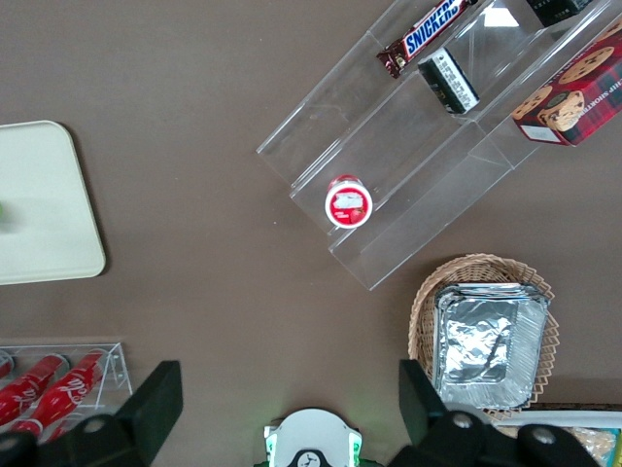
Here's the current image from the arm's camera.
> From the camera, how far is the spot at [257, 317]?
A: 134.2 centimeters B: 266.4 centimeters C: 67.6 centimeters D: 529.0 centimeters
C
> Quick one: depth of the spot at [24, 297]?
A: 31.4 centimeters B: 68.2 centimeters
B
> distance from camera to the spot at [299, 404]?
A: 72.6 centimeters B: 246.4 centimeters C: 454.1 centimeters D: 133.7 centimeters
A
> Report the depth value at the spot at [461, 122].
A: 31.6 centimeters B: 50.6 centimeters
B
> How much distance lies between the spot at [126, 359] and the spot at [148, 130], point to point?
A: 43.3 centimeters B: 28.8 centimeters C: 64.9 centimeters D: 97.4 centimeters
A
